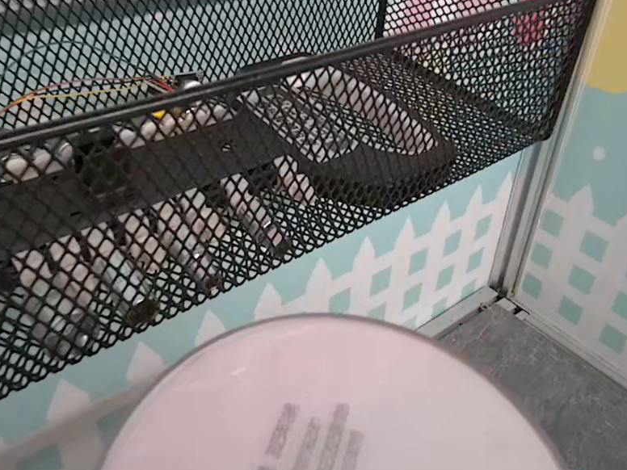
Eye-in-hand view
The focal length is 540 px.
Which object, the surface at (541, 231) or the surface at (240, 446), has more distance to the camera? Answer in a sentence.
For the surface at (541, 231) versus the surface at (240, 446), the deeper object is the surface at (541, 231).
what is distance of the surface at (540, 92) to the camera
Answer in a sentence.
Measured from the camera, the surface at (540, 92) is 29.0 cm away.
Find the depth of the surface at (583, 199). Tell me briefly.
The surface at (583, 199) sits 66.5 cm from the camera.
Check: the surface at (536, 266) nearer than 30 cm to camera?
No
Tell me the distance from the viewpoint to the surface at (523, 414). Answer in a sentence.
From where the picture was taken, the surface at (523, 414) is about 9.8 cm away.
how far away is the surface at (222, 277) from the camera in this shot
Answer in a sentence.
The distance between the camera and the surface at (222, 277) comes out to 20.4 cm.
